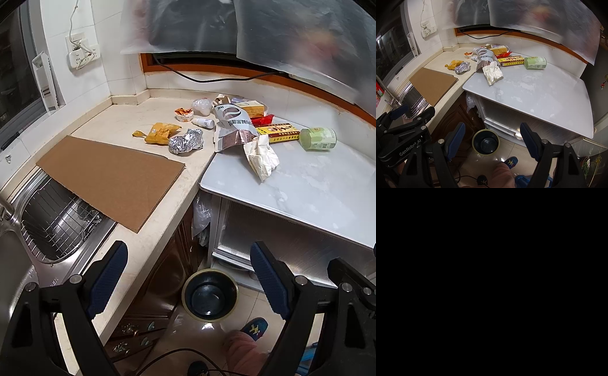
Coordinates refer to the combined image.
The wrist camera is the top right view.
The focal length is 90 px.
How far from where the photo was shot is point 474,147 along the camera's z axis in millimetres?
658

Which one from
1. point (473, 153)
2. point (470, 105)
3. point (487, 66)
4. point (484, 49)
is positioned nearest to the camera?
point (487, 66)

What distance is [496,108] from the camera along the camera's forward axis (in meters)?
0.411

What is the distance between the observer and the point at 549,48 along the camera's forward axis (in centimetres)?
35.3

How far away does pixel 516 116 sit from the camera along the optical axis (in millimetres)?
375

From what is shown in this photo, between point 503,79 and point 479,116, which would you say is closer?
point 503,79

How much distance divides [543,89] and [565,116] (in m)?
0.137

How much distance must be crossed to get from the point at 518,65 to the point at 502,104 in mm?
240

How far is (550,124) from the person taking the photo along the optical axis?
0.281 meters

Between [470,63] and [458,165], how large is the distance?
0.821 m

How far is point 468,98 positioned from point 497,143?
539mm

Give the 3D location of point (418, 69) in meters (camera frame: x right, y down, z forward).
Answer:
(-0.594, -0.239, 0.505)

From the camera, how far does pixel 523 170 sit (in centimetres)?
64.0

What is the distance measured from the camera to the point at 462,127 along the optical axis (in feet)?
0.347

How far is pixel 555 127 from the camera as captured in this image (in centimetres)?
27.6

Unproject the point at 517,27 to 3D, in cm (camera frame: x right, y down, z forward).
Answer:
(11.8, -33.0, 29.9)

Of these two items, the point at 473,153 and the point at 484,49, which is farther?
the point at 473,153

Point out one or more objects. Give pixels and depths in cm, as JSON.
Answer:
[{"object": "grey printed bag", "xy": [486, 57], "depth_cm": 34.3}, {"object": "dark bin", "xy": [486, 143], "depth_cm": 83.4}, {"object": "foil ball", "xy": [462, 67], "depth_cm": 36.4}, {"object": "white tabletop", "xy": [542, 101], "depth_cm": 27.6}, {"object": "green roll", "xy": [535, 62], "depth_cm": 34.3}, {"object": "yellow wrapper", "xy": [454, 64], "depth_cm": 41.0}]
